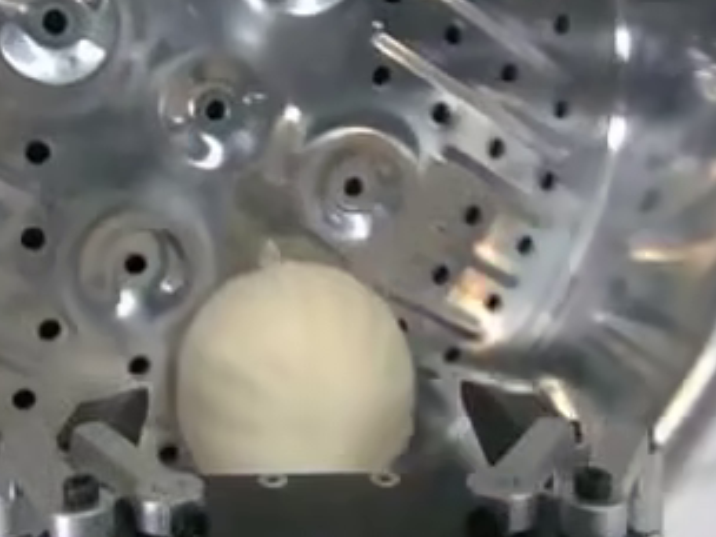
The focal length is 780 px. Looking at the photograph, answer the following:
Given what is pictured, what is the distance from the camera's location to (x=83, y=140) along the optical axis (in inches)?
8.35

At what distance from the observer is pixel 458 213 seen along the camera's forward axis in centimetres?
26.4

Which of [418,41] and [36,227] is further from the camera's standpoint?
[418,41]

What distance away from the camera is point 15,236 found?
8.38 inches

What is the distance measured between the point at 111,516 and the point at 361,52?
0.152 meters

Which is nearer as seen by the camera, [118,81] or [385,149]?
[118,81]

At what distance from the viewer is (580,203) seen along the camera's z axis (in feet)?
0.913

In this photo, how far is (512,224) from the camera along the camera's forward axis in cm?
27.3

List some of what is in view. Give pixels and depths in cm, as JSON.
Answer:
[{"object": "bun", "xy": [295, 366], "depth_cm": 22.2}]

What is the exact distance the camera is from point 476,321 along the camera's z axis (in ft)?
0.914

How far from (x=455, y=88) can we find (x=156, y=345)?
0.126 m

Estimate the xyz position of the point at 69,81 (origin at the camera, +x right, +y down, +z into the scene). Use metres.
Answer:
(-0.080, -0.052, 0.205)

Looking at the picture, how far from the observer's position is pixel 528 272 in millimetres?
280

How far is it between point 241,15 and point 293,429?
11.8cm

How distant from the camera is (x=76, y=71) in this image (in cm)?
20.5

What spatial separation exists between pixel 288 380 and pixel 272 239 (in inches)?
1.83

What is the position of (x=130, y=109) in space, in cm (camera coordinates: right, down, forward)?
(-6.5, -4.5, 21.4)

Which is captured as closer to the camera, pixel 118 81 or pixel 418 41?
pixel 118 81
